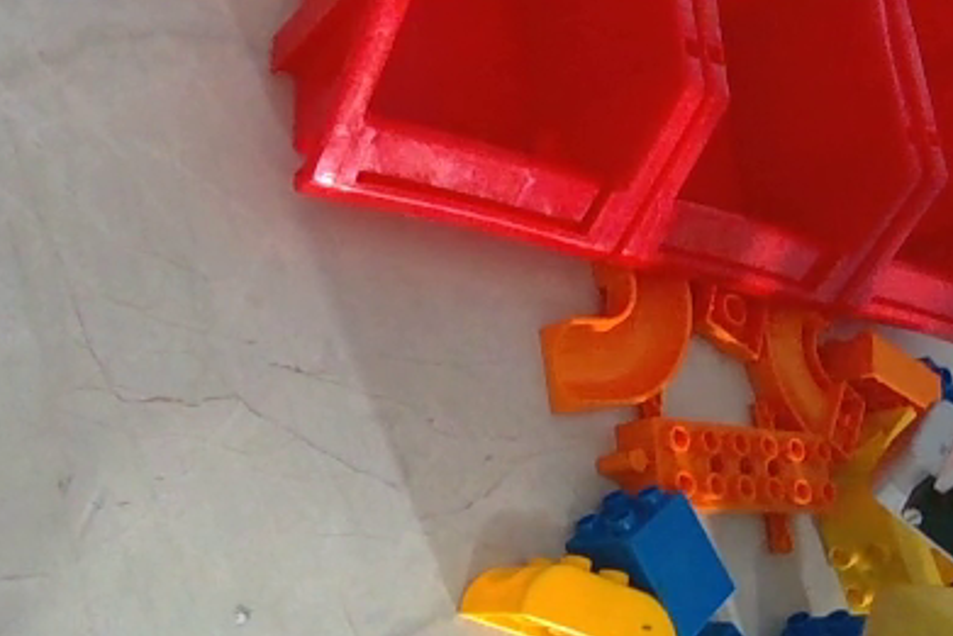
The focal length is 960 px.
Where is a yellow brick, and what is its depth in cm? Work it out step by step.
Pixel: (571, 605)
Opposite edges: (479, 575), (675, 635)
Span in pixels = √((675 - 479)² + (635 - 575)²) = 205 px
True span ≈ 6.4 cm
Depth = focal length · true span / span in pixels = 960 · 6.4 / 205 = 30.0 cm
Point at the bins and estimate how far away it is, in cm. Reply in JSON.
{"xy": [681, 57], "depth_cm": 30.7}
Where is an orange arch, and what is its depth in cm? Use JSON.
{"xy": [625, 344], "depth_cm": 35.0}
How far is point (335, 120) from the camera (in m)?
0.27
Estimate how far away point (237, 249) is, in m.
0.29
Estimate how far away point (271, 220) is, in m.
0.30
